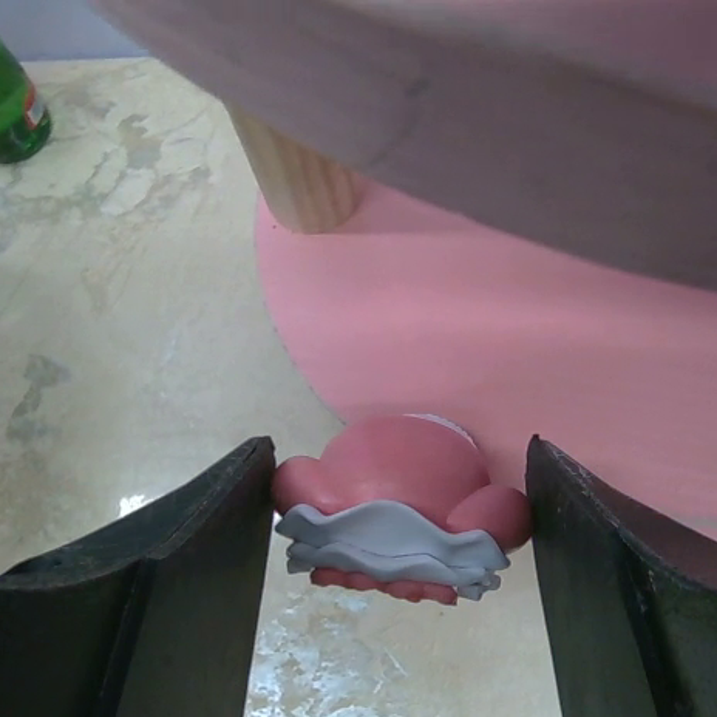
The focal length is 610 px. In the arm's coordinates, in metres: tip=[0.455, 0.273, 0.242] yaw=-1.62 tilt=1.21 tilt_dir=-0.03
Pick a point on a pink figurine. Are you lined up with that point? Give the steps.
Pink figurine: pixel (397, 513)
Where the gripper would land, going straight down: (402, 453)
Offset right in the image ≈ 0.001 m
Offset up in the image ≈ -0.018 m
Image right, in the arm's axes = (cos(yaw), sin(yaw)) = (cos(-1.62), sin(-1.62)) = (-0.049, -0.999)
Image up, in the arm's axes = (-sin(yaw), cos(yaw)) = (0.999, -0.049)
Move = offset right × image right + offset up × image up = 0.001 × (-0.049, -0.999) + (-0.018) × (0.999, -0.049) = (-0.018, 0.000) m
Target = tip + move = (0.455, 0.273) + (-0.018, 0.000) = (0.437, 0.273) m
Distance to move = √((-0.018)² + 0.000²) = 0.018 m
Lined up (within 0.02 m)? 0.018 < 0.02, so yes
